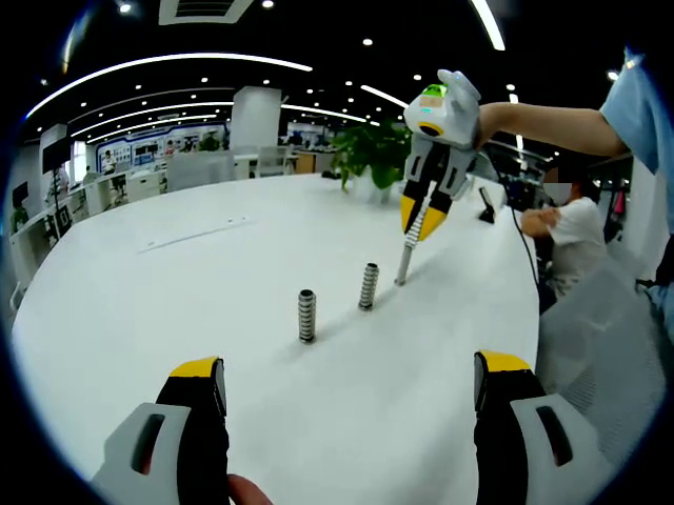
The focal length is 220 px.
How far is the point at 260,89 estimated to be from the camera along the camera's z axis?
4.070 m

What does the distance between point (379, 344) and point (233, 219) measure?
446 mm

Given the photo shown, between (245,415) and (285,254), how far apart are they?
0.878ft

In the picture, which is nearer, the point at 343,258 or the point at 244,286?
the point at 244,286

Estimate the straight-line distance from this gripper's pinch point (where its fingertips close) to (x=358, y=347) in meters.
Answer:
0.099

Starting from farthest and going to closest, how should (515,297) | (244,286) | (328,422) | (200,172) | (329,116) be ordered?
(329,116) → (200,172) → (515,297) → (244,286) → (328,422)

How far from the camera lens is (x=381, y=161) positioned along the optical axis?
62.4 cm

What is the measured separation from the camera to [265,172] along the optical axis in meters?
2.789

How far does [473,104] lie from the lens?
15.5 cm

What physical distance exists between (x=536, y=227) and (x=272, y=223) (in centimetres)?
95.6

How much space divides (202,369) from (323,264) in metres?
0.274

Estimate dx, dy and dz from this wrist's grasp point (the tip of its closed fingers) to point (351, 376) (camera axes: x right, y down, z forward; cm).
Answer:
(0.1, 4.9, 6.2)

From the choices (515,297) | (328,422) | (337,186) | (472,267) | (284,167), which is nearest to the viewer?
(328,422)

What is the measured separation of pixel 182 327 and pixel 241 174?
2647 mm

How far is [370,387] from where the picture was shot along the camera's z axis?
0.167m

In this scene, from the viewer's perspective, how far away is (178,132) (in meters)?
4.251

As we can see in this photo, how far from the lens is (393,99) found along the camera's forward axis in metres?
4.623

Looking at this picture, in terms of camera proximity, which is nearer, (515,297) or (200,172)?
(515,297)

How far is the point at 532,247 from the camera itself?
1.874ft

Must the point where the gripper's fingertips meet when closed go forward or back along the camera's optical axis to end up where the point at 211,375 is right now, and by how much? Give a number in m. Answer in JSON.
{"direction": "back", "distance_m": 0.041}

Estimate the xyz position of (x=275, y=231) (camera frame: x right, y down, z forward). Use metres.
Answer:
(-0.145, -0.048, 0.438)

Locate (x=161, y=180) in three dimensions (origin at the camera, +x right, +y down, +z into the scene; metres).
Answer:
(-1.974, -0.802, 1.675)

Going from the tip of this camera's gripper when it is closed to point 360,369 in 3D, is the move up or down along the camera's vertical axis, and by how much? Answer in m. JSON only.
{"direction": "down", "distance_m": 0.046}

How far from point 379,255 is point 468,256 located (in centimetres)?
21.1

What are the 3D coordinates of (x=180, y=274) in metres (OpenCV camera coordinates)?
(-0.252, 0.029, 0.271)

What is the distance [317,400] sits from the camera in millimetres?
152
